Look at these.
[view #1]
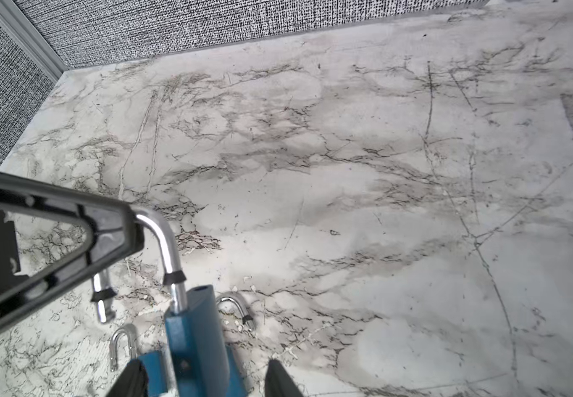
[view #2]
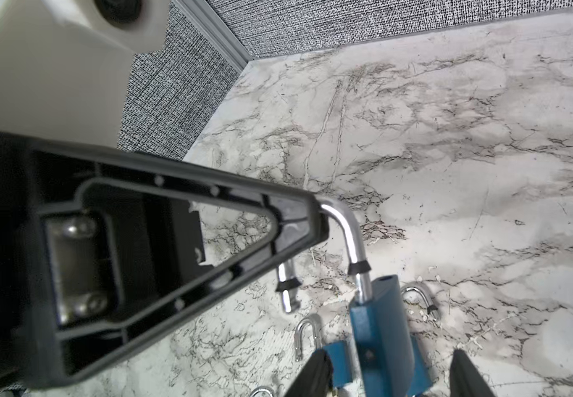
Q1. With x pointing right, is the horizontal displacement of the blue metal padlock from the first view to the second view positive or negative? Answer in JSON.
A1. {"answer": "positive"}

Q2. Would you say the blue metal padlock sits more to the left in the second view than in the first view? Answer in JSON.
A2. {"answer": "no"}

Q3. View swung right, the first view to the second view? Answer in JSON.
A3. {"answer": "no"}

